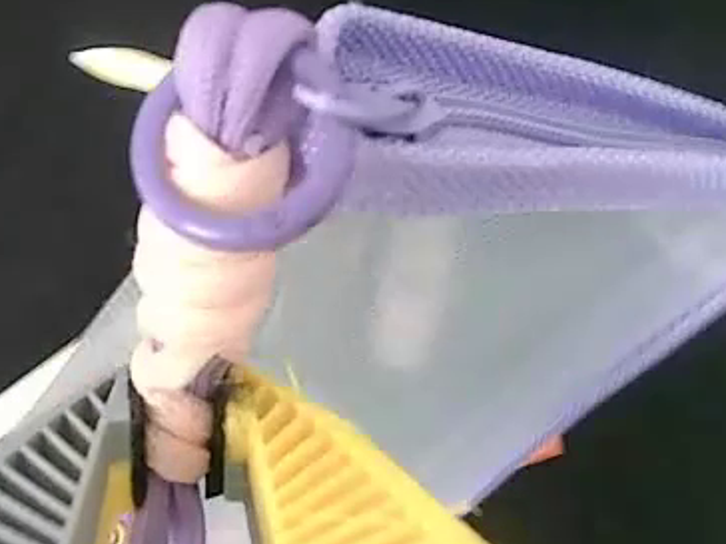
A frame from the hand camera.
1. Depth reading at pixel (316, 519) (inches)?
3.7 inches
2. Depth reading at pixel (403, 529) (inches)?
3.7 inches
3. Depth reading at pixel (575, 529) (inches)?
11.4 inches
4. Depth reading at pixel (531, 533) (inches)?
11.4 inches
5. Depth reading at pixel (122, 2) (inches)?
11.3 inches
